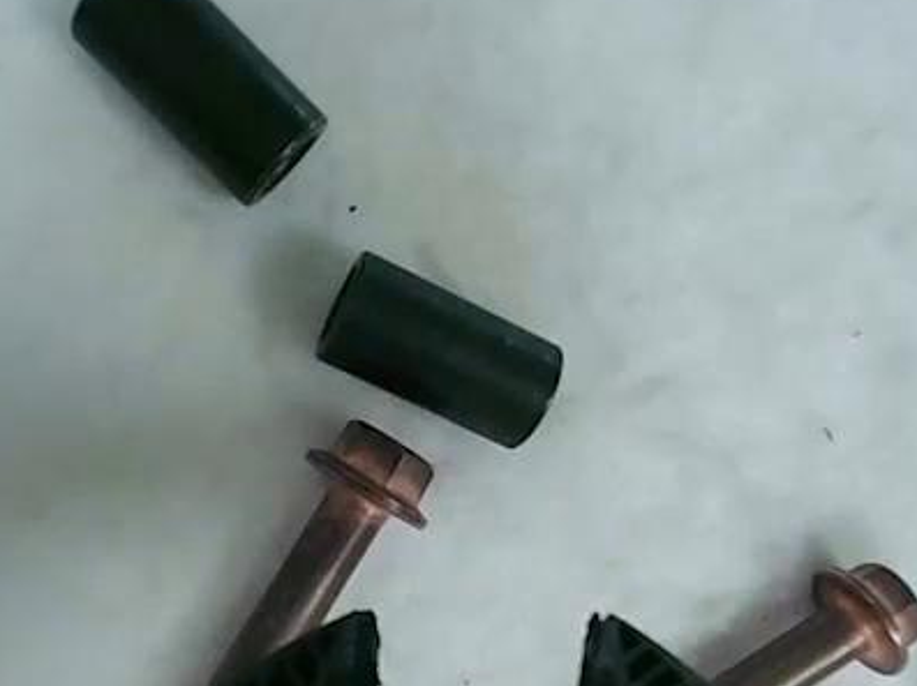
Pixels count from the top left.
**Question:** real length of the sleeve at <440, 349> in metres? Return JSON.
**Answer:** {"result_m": 0.034}

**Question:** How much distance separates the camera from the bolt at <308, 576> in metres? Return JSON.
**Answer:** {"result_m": 0.157}

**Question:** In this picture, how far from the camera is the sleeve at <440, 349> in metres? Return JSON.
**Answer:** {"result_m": 0.151}

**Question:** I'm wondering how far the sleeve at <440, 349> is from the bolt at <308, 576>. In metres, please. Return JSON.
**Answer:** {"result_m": 0.039}

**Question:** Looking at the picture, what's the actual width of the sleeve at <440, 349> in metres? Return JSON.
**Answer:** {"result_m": 0.017}

